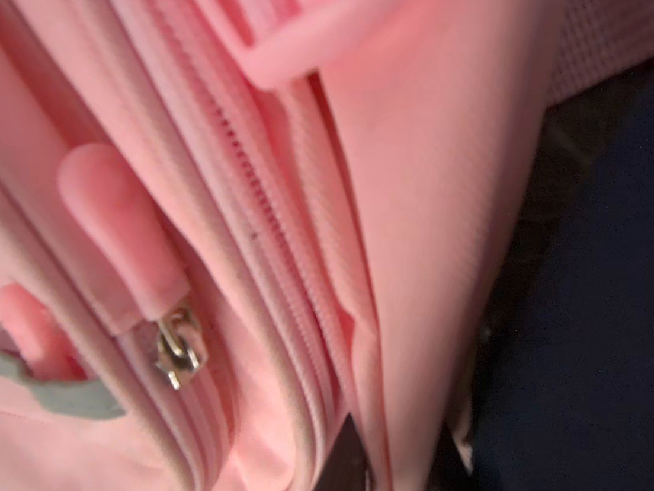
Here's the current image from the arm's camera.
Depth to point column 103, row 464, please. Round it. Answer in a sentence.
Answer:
The scene depth at point column 103, row 464 is 14 cm.
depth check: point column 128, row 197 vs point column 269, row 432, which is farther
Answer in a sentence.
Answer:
Of point column 128, row 197 and point column 269, row 432, the one sitting further away is point column 269, row 432.
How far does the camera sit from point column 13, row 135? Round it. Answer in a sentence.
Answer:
The camera is separated from point column 13, row 135 by 7 cm.
